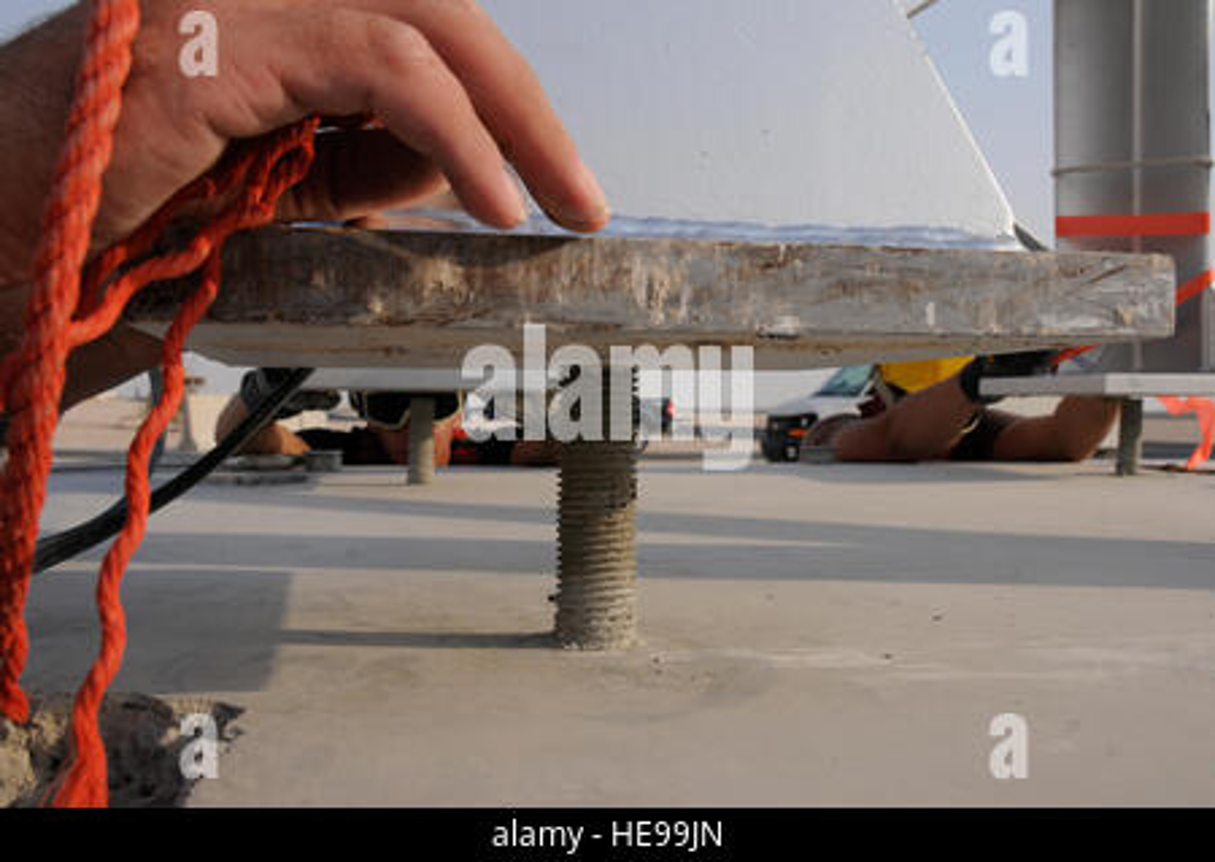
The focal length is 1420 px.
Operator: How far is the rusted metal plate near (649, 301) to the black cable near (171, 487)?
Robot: 10.9 inches
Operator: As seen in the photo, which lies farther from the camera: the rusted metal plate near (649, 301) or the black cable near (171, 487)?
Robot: the black cable
